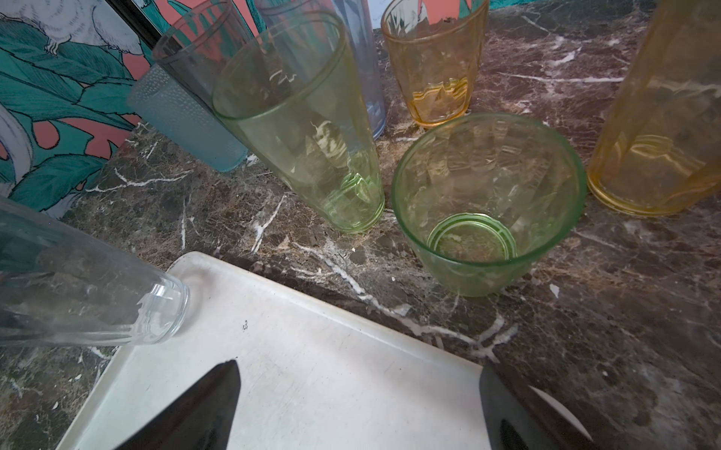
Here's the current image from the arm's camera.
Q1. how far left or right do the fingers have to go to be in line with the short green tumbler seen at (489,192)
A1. right by 0.092 metres

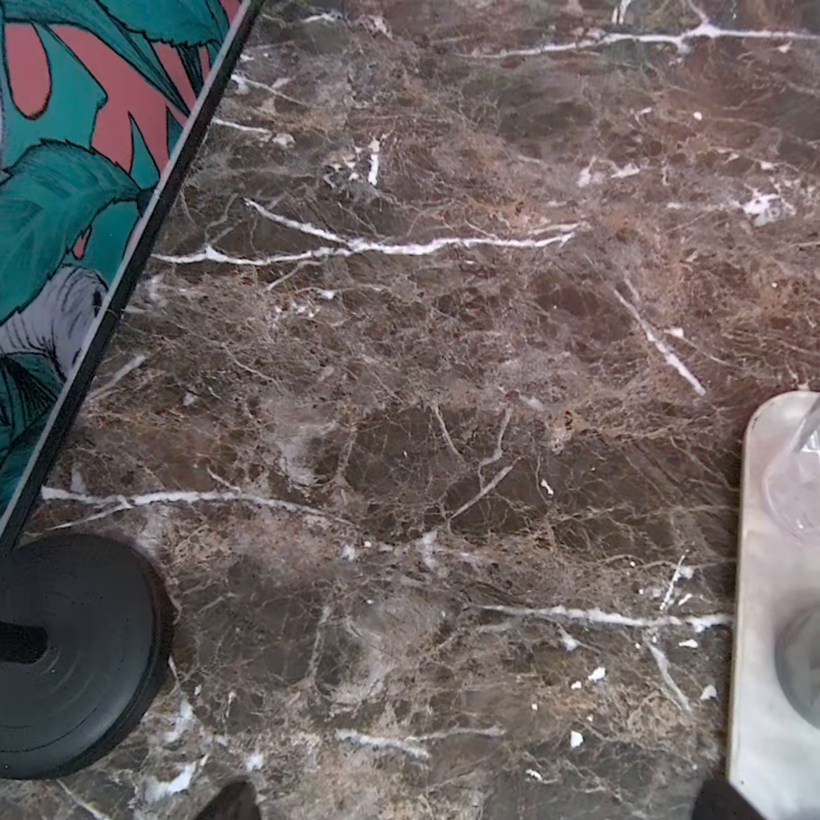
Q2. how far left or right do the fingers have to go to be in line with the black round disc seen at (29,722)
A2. left by 0.211 metres

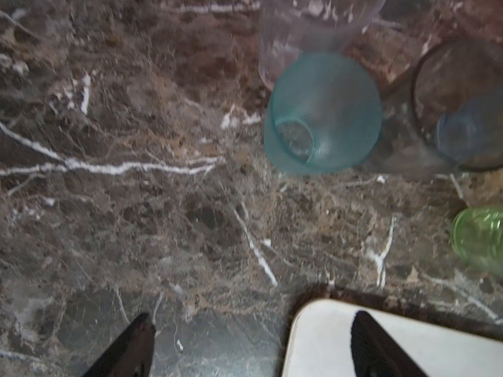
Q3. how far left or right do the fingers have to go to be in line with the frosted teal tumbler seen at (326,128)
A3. right by 0.052 metres

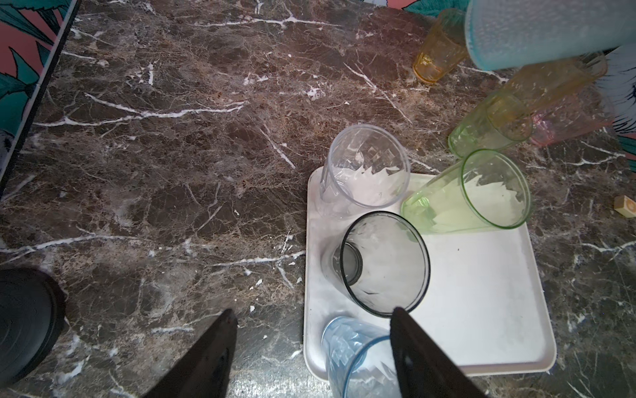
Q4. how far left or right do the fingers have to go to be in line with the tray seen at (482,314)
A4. right by 0.260 metres

